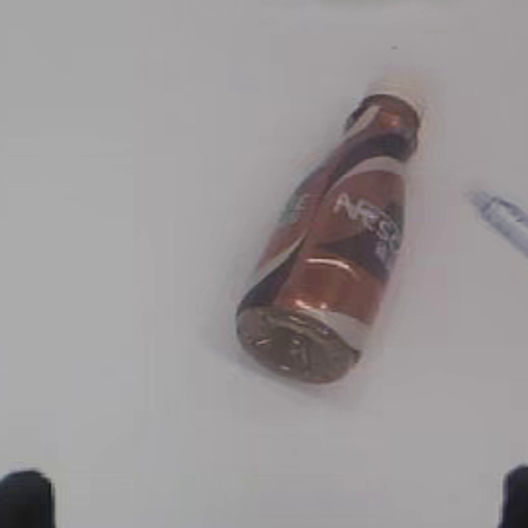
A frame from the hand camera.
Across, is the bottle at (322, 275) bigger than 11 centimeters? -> No
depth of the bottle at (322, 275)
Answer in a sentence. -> It's about 40.8 centimeters away.
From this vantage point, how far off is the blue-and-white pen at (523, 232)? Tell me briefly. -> 49.2 centimeters or so.
